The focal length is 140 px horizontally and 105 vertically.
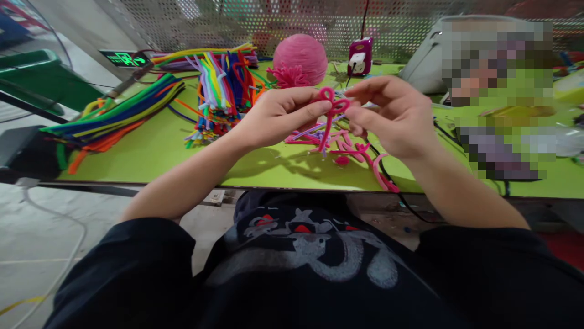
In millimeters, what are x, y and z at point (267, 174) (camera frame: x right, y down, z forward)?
(-50, 20, 256)

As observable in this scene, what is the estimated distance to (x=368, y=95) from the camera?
0.520ft

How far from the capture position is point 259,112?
152 millimetres

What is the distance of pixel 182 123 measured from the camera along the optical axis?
0.340 metres

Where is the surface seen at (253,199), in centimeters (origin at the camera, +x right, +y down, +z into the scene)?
(-11.6, 12.6, 40.6)

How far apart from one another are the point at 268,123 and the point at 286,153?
0.136 metres

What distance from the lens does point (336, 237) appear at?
0.206 metres

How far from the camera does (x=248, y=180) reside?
25.0 cm

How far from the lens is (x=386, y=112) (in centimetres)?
16.9

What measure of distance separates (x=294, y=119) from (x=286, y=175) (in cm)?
13.7

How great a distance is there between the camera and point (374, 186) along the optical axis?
0.812ft

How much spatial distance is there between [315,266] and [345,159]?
208 millimetres

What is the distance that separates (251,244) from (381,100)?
28.4 centimetres

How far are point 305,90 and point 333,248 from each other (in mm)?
252

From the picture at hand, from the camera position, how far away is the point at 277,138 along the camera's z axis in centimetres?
16.2

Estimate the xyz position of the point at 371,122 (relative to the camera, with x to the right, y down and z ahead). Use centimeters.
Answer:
(7.6, -5.7, 14.3)

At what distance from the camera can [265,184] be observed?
0.247 meters
